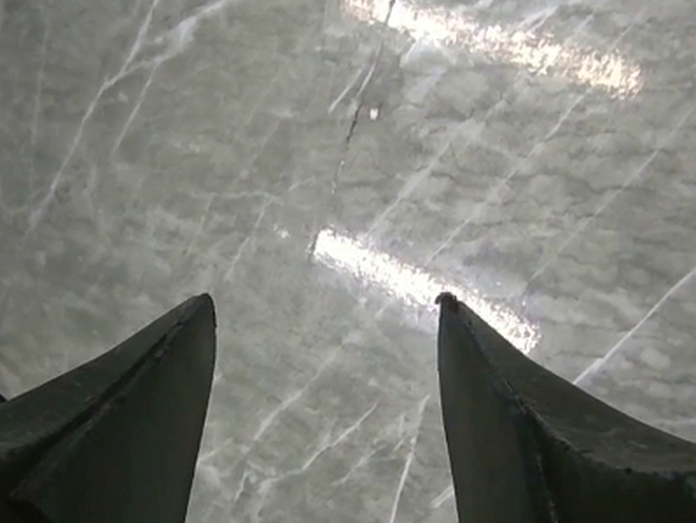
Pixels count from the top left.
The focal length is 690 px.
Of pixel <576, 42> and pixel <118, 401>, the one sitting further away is pixel <576, 42>.
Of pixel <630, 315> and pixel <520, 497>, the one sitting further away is pixel <630, 315>.
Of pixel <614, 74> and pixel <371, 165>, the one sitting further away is pixel <371, 165>.
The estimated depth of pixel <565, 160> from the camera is 265 mm.
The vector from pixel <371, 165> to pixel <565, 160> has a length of 85 mm.
